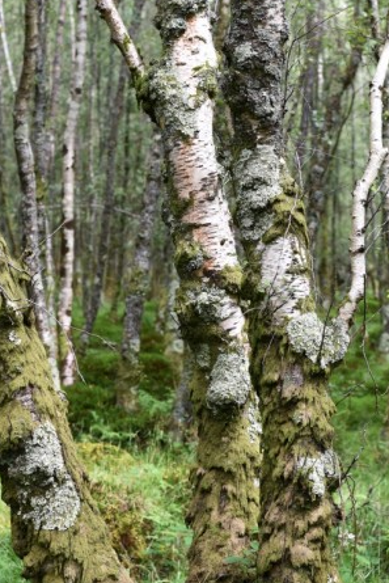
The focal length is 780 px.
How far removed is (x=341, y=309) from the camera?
373 centimetres

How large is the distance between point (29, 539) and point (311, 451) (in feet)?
4.40

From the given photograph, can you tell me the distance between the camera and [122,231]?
2239 centimetres

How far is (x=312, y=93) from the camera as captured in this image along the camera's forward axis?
15055mm

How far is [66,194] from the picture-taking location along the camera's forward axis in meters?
10.1

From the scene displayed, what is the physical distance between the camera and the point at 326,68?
20535mm

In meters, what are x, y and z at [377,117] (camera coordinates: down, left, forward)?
(-0.94, -0.99, 4.14)

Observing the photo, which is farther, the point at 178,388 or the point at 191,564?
the point at 178,388

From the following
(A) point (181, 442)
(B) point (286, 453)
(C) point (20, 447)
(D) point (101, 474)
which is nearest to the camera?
(C) point (20, 447)

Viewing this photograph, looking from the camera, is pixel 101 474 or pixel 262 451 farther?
pixel 101 474

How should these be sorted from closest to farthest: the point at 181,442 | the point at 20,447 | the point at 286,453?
the point at 20,447 < the point at 286,453 < the point at 181,442

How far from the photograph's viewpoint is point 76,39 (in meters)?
11.1

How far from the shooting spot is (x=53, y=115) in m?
17.7

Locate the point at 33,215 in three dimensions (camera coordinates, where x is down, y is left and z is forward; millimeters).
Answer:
(-838, 1771, 8532)

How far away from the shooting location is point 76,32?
11042 mm

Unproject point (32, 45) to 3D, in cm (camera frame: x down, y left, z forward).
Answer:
(-270, 178, 839)

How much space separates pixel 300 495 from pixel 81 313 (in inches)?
719

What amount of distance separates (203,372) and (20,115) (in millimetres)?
5383

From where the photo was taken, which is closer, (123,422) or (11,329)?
(11,329)

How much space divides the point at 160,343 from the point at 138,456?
7.94 meters

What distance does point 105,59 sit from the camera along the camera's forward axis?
2631cm

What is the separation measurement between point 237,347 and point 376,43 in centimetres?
320

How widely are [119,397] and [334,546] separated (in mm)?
6815
